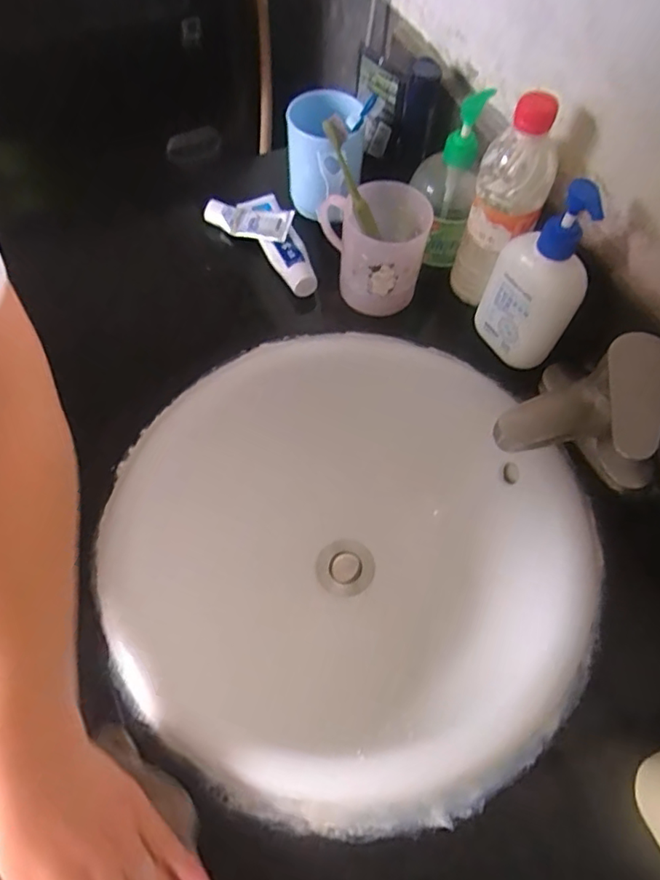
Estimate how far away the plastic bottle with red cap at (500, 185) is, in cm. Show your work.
Edge pixels: (547, 91), (467, 305)
True span ≈ 21.3 cm
Apparent span = √((547 - 467)² + (305 - 91)²) = 228 px
Focal length ≈ 560 px
Depth = focal length × true span / apparent span = 560 × 21.3 / 228 = 52.3 cm
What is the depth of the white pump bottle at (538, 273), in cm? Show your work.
Edge pixels: (590, 180), (500, 361)
True span ≈ 17.9 cm
Apparent span = √((590 - 500)² + (361 - 180)²) = 202 px
Depth = focal length × true span / apparent span = 560 × 17.9 / 202 = 49.6 cm
